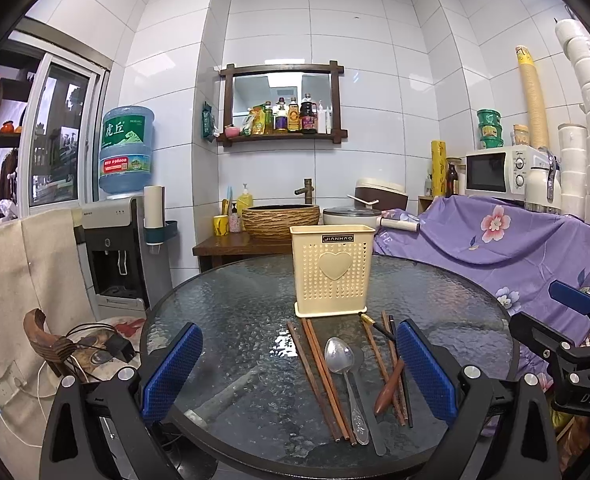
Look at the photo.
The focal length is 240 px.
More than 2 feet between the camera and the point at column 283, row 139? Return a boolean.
true

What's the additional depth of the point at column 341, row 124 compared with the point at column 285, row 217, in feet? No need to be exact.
approximately 1 foot

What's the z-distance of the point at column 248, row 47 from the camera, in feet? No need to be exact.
approximately 4 feet

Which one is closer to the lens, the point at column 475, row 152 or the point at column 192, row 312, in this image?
the point at column 192, row 312

